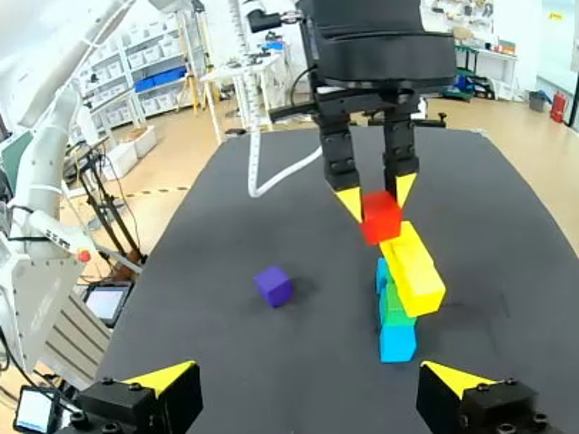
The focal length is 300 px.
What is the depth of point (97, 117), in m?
3.27
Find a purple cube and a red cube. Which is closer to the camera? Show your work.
Purple cube: pixel (274, 284), depth ≈ 32.9 cm
Red cube: pixel (382, 214), depth ≈ 24.2 cm
Comparison: 24.2 < 32.9
Closer: red cube
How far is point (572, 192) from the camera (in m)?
1.74
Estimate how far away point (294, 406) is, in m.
0.26
